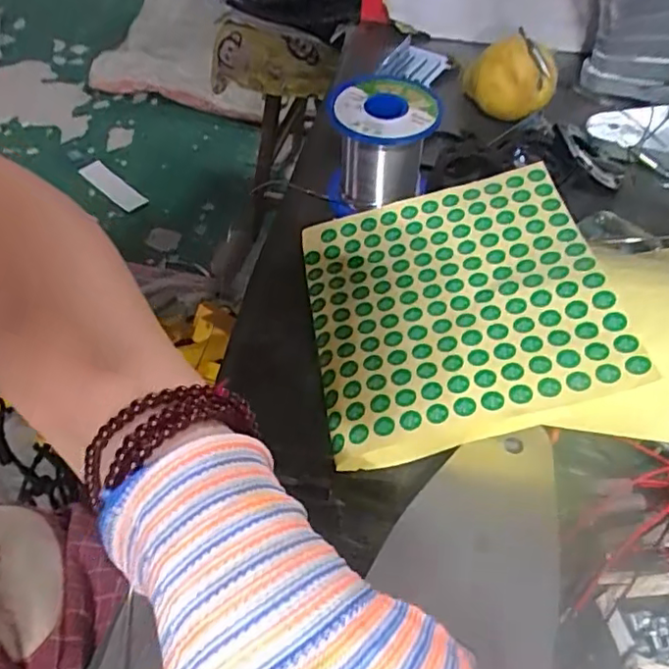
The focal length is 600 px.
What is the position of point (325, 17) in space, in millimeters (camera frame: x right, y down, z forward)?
(-10, -327, 622)

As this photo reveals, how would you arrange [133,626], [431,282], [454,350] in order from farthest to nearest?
1. [431,282]
2. [454,350]
3. [133,626]

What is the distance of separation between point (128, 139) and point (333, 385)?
1.822 m

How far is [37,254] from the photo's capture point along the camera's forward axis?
8.54 inches

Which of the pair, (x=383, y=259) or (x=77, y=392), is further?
(x=383, y=259)

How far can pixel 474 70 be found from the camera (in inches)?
17.71

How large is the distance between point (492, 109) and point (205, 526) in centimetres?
41.3

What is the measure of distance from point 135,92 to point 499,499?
7.125ft

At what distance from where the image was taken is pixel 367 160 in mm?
352

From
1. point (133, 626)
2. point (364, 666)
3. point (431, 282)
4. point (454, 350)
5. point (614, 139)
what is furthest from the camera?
point (614, 139)

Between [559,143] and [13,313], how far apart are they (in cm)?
35.6

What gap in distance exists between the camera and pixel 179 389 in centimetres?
16.5

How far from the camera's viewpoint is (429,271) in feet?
1.048

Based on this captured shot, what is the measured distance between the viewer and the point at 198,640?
12.5cm

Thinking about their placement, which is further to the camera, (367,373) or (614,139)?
(614,139)

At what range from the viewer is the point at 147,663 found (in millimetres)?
232

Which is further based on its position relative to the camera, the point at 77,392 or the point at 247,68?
the point at 247,68

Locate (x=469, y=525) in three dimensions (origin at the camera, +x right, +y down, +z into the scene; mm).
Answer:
(56, 80, 252)

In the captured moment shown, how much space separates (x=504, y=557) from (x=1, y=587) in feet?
0.873

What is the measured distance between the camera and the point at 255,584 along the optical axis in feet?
0.425

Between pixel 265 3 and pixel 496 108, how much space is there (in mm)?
344

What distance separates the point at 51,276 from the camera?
20.9cm

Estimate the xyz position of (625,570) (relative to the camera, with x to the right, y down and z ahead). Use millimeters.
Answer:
(118, 96, 245)
